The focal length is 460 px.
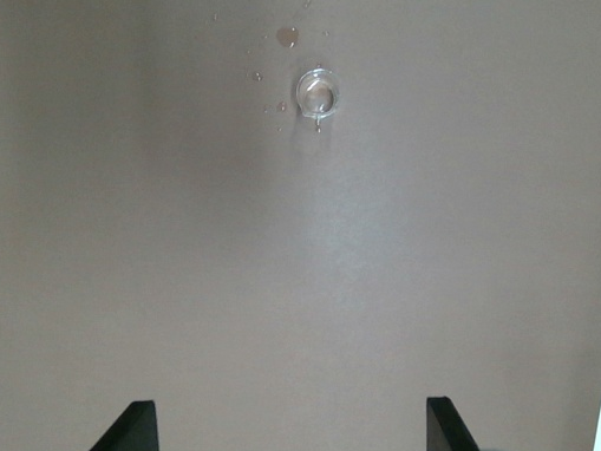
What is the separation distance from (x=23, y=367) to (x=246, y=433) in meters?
0.305

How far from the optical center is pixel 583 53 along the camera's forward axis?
1.764 feet

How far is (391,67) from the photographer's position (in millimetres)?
544

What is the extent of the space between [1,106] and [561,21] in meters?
0.673

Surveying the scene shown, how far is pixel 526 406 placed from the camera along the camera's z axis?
60.9 centimetres

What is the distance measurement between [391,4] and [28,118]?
45.0 centimetres

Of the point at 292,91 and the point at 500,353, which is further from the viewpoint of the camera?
the point at 500,353

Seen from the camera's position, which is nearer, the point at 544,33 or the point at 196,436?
the point at 544,33

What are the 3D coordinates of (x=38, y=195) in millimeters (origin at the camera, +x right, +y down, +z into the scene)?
(-320, -37, 573)

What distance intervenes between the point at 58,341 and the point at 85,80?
33.1cm

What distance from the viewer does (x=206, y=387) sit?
23.97 inches

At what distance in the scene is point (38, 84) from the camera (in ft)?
1.817

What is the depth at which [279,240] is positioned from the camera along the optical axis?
0.578 meters

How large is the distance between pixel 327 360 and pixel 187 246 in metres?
0.236

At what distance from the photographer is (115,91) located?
0.554 m

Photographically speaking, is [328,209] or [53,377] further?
[53,377]

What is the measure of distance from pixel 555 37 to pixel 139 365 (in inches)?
26.15

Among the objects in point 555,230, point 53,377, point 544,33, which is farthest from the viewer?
point 53,377

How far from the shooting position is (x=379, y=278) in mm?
584

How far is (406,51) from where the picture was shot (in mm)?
541

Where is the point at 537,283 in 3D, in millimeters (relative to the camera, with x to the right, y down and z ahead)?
(313, 77, 582)

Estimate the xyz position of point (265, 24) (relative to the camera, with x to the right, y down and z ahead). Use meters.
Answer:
(-0.041, -0.234, 0.539)

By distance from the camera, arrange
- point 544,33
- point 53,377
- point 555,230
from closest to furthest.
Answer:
point 544,33, point 555,230, point 53,377
